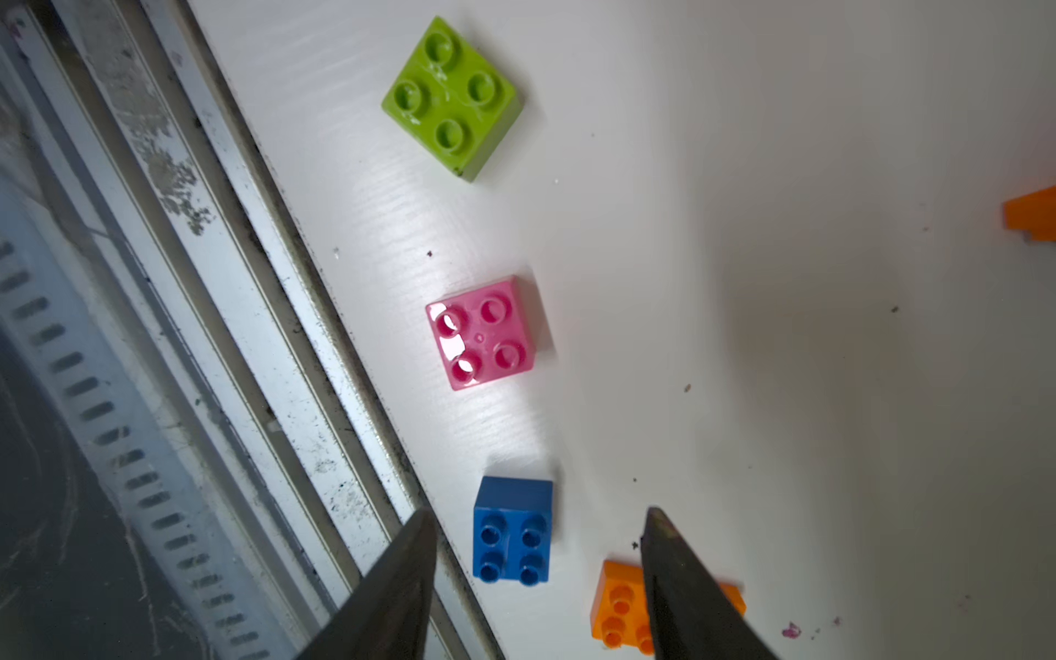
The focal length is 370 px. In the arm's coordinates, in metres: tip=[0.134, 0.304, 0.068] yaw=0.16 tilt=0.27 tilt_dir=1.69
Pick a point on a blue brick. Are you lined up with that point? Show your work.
Blue brick: pixel (515, 502)
Where the gripper would land: (534, 416)
Gap right in the picture ≈ -0.008 m
Gap up in the picture ≈ -0.028 m
Picture right, in the arm's axes = (cos(yaw), sin(yaw)) = (cos(0.16), sin(0.16)) = (0.987, 0.159)
Picture up, in the arm's axes = (-sin(yaw), cos(yaw)) = (-0.159, 0.987)
Move = gap right * picture right + gap up * picture up = -0.008 * (0.987, 0.159) + (-0.028) * (-0.159, 0.987) = (-0.003, -0.029) m
Goal = tip + move = (0.134, 0.304) + (-0.003, -0.029) = (0.131, 0.275) m
Distance to move = sqrt((-0.003)^2 + (-0.029)^2) = 0.029 m
Lined up (within 0.02 m)? 0.029 >= 0.02, so no
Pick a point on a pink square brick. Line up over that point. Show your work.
Pink square brick: pixel (478, 324)
Where the gripper would land: (534, 416)
Gap right in the picture ≈ -0.019 m
Gap up in the picture ≈ 0.043 m
Picture right, in the arm's axes = (cos(yaw), sin(yaw)) = (cos(0.16), sin(0.16)) = (0.987, 0.159)
Picture up, in the arm's axes = (-sin(yaw), cos(yaw)) = (-0.159, 0.987)
Move = gap right * picture right + gap up * picture up = -0.019 * (0.987, 0.159) + 0.043 * (-0.159, 0.987) = (-0.026, 0.039) m
Goal = tip + move = (0.134, 0.304) + (-0.026, 0.039) = (0.108, 0.343) m
Distance to move = sqrt((-0.026)^2 + 0.039^2) = 0.047 m
Lined up already (within 0.02 m)? 0.047 >= 0.02, so no
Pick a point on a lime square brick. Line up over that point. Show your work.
Lime square brick: pixel (452, 102)
Where the gripper would land: (534, 416)
Gap right in the picture ≈ -0.028 m
Gap up in the picture ≈ 0.112 m
Picture right, in the arm's axes = (cos(yaw), sin(yaw)) = (cos(0.16), sin(0.16)) = (0.987, 0.159)
Picture up, in the arm's axes = (-sin(yaw), cos(yaw)) = (-0.159, 0.987)
Move = gap right * picture right + gap up * picture up = -0.028 * (0.987, 0.159) + 0.112 * (-0.159, 0.987) = (-0.045, 0.106) m
Goal = tip + move = (0.134, 0.304) + (-0.045, 0.106) = (0.089, 0.410) m
Distance to move = sqrt((-0.045)^2 + 0.106^2) = 0.115 m
Lined up already (within 0.02 m)? 0.115 >= 0.02, so no
